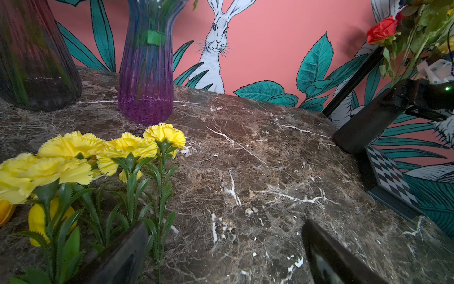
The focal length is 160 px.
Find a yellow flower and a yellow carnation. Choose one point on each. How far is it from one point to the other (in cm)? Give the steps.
Yellow flower: pixel (158, 132), depth: about 25.8 cm
Yellow carnation: pixel (142, 147), depth: about 22.7 cm
Difference across the image: about 2.3 cm
Depth difference = 25.8 - 22.7 = 3.1 cm
Straight-line distance = sqrt(difference across the image^2 + depth difference^2) = sqrt(2.3^2 + 3.1^2) = 3.9 cm
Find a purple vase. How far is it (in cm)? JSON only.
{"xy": [145, 90], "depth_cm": 28.5}
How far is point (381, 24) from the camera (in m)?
0.484
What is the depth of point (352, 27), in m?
0.568
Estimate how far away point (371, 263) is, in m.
0.297
